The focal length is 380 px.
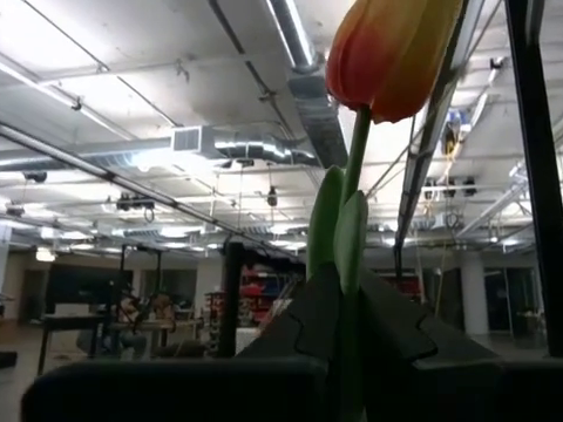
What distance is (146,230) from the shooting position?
4973mm

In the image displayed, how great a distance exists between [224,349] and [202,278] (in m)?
3.915

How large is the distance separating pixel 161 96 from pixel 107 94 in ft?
1.433

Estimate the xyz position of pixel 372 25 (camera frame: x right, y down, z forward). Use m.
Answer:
(0.023, -0.048, 0.096)

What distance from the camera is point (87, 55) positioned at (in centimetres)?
289.1

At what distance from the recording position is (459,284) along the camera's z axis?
4280 millimetres

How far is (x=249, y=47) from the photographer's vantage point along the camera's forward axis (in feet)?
9.120

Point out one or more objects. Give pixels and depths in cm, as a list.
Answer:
- bloom (394, 53): 9.5 cm

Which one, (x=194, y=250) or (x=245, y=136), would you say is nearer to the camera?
(x=245, y=136)

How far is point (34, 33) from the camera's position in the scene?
270.1cm

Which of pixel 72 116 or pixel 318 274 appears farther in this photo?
pixel 72 116

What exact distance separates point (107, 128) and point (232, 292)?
3.268 metres

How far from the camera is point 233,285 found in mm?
1055

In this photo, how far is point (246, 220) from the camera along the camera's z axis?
16.719 feet

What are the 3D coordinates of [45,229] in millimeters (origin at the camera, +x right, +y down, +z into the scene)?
(-2997, 232, 5025)

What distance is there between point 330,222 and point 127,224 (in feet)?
17.289

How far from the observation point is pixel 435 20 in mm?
94
